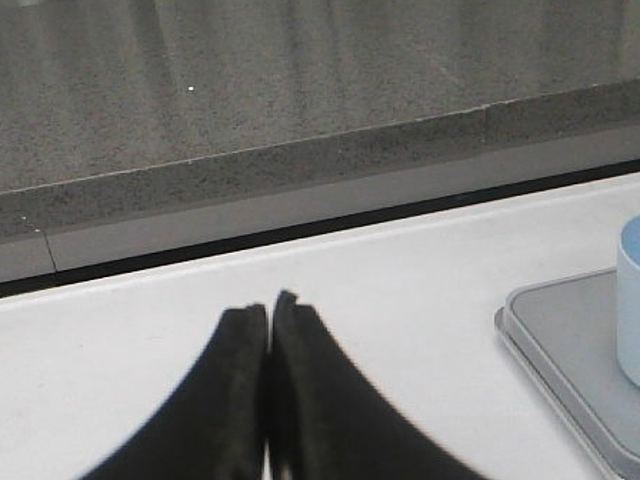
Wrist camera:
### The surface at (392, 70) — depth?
26.0 inches

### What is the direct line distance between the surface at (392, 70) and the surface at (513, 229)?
7.4 inches

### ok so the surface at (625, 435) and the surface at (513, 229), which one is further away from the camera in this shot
the surface at (513, 229)

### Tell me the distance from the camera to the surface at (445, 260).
22.4 inches

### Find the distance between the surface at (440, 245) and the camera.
23.0 inches

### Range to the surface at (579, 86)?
23.4 inches

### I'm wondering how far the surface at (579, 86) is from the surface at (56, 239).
17.6 inches

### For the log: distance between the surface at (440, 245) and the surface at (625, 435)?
9.1 inches

